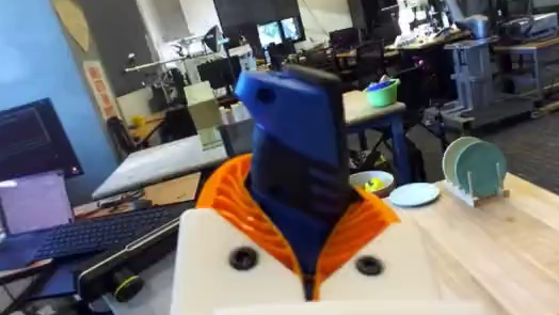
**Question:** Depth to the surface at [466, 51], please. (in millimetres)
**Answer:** 3483 millimetres

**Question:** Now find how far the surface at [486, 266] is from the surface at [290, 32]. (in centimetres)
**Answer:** 554.1 centimetres

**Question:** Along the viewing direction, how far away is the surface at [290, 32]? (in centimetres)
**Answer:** 576.6 centimetres

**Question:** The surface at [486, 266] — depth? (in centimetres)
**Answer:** 61.0 centimetres

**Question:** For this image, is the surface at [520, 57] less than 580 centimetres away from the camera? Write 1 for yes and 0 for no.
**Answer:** 1

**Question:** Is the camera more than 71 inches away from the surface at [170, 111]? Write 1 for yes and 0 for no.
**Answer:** 1

